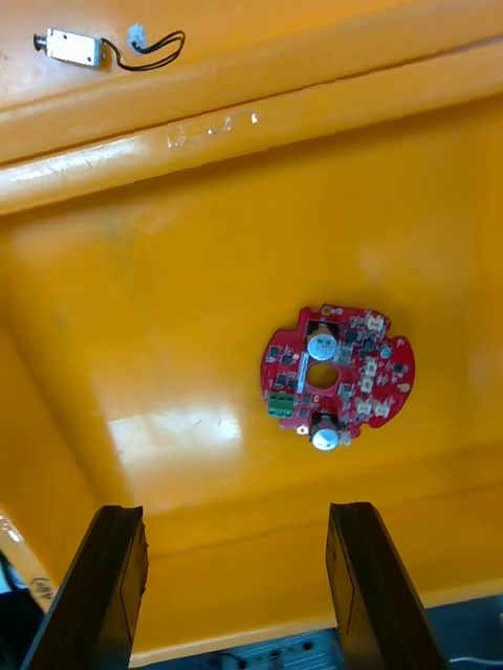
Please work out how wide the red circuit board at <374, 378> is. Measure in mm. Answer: roughly 91 millimeters
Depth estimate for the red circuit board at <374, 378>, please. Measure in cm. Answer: I'd say 24.4 centimeters.
